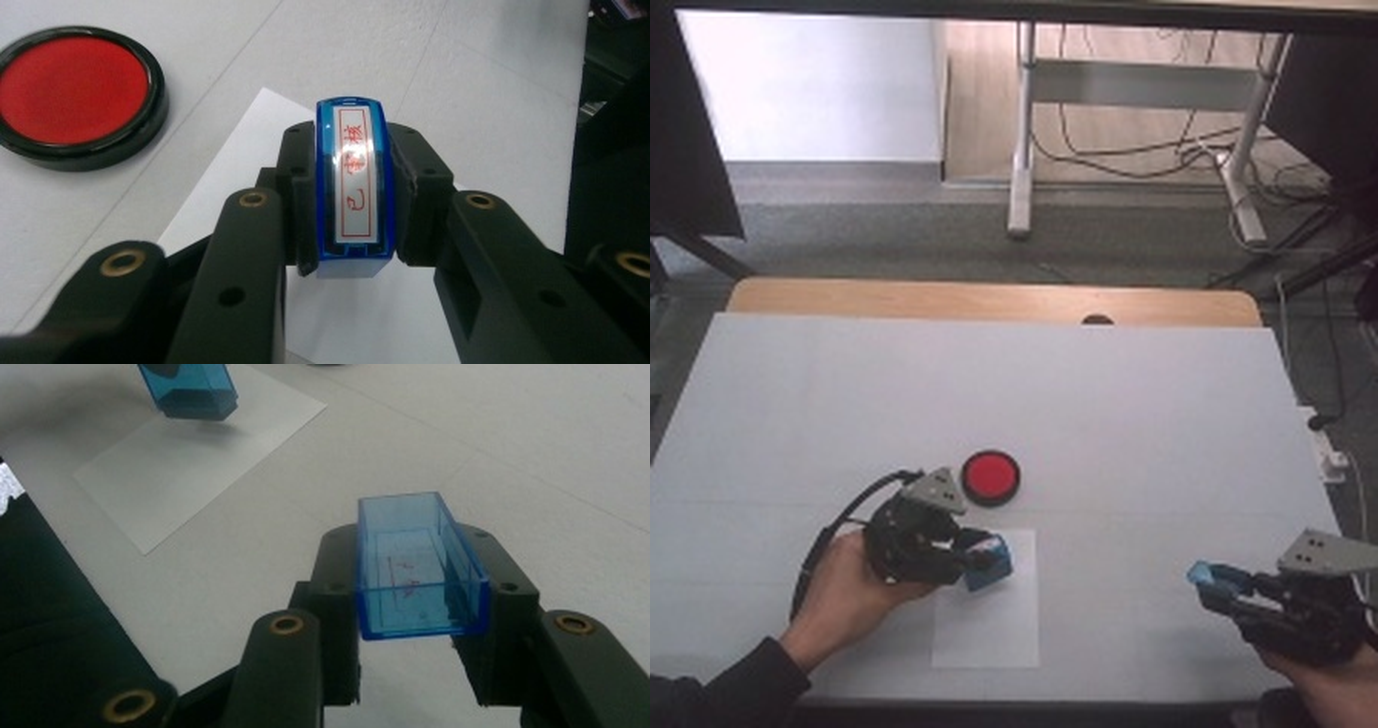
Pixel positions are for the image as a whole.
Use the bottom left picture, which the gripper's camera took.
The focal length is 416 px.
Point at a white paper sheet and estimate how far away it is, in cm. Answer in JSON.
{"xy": [191, 460], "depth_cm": 27.0}
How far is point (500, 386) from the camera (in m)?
0.265
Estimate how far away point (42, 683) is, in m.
0.193
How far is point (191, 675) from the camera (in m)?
0.187
